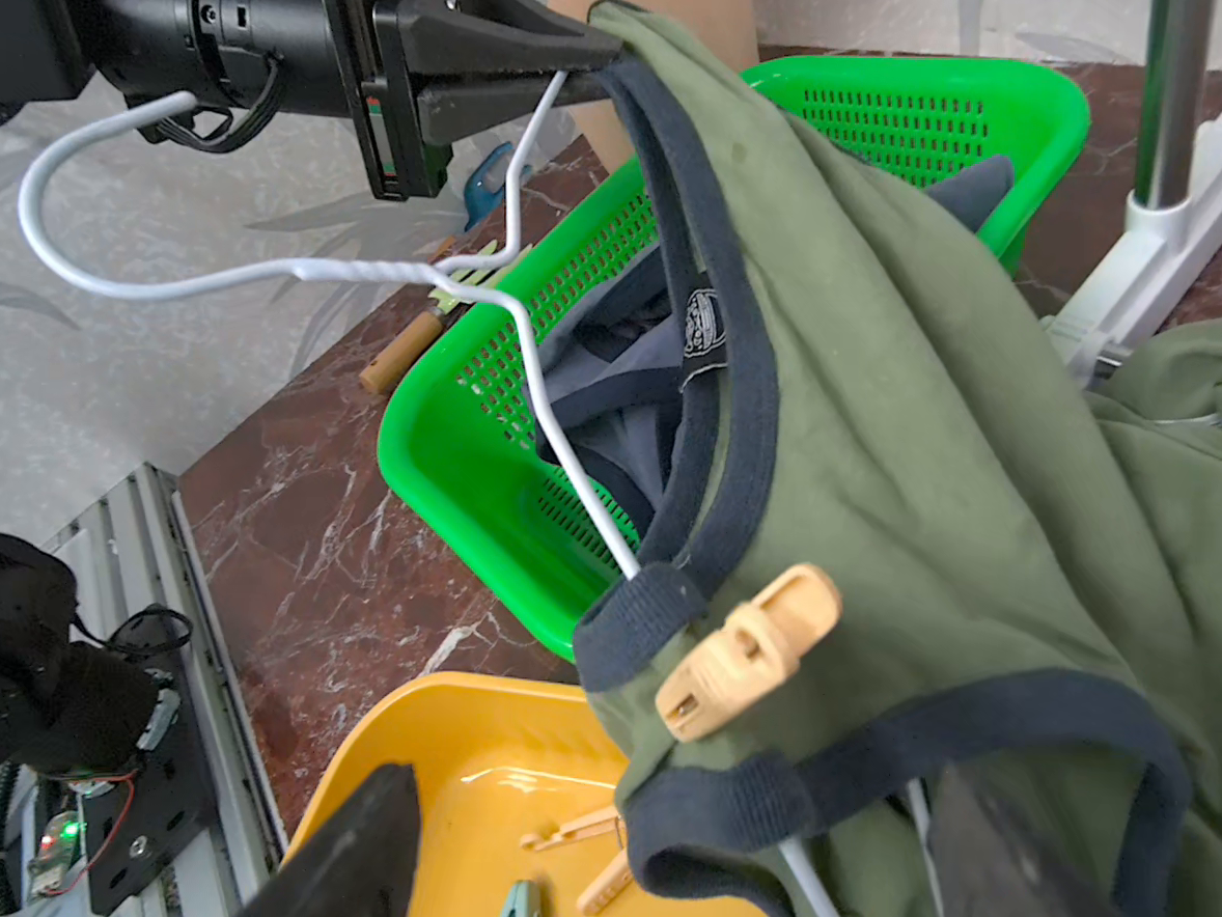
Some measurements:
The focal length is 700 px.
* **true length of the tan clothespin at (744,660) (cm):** 4.2
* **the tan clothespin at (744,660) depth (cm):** 12.4
